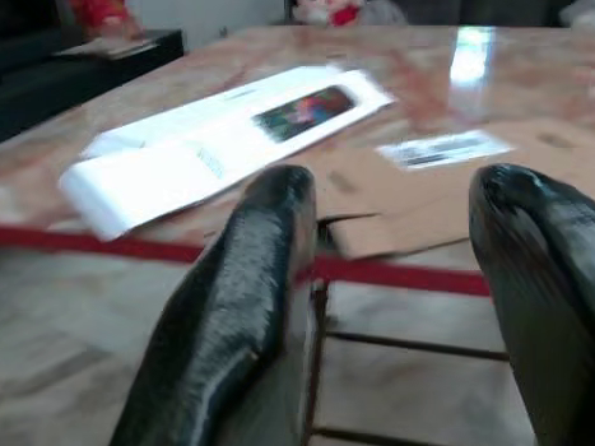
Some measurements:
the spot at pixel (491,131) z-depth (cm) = 44.1
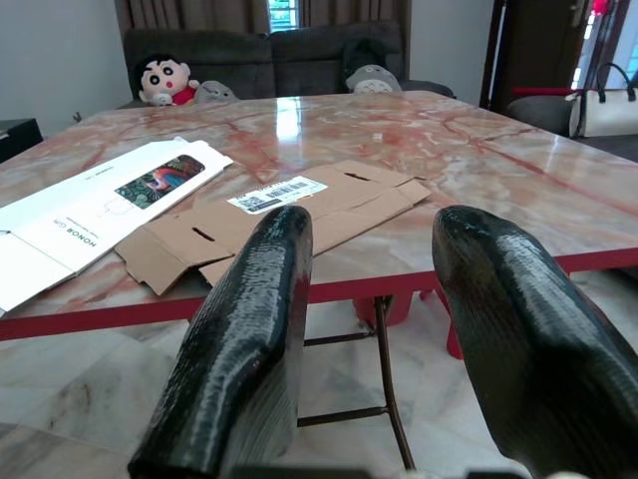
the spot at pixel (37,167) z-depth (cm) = 60.2
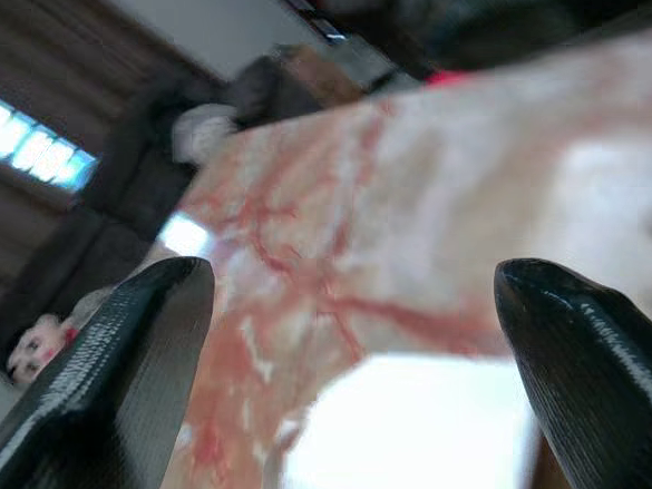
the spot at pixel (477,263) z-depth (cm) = 19.8
